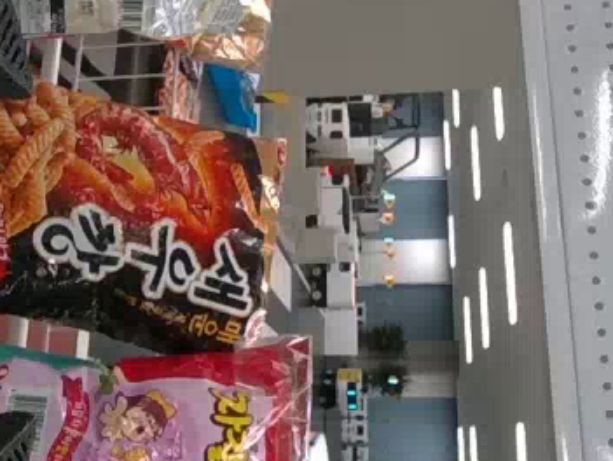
Depth estimate for pixel x=30, y=168, please. Use m. Answer: 0.362 metres
Quick one: depth of pixel x=510, y=68 in m? Answer: 2.316 metres
From the camera's point of view, is pixel x=575, y=103 or pixel x=37, y=142 farther away? Answer: pixel x=575, y=103
